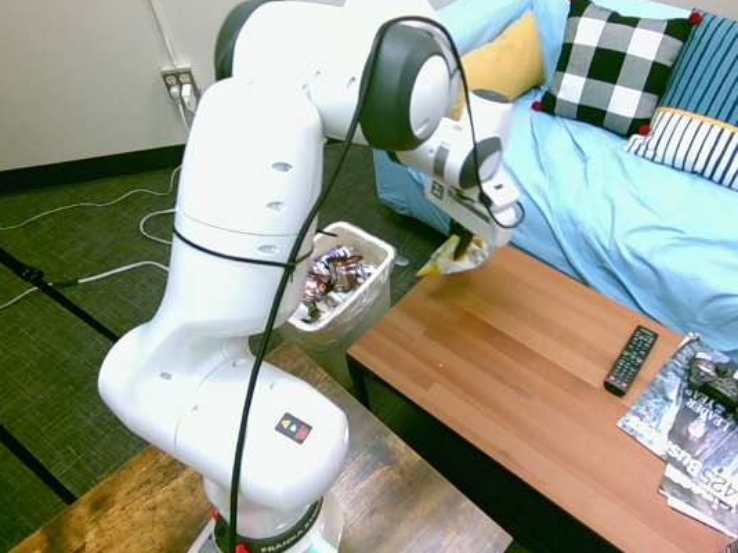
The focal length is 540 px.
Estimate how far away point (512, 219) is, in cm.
95.3
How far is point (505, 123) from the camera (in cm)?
87.1
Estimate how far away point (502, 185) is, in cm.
94.2
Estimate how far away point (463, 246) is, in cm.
105.5
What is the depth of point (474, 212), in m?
0.985
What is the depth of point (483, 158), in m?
0.817
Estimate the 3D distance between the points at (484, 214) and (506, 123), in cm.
17.0
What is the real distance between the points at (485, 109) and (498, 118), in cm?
2.5
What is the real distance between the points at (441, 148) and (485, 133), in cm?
7.3
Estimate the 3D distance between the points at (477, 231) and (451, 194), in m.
0.089
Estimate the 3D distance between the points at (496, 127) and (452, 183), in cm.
11.3
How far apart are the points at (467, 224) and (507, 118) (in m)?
0.219
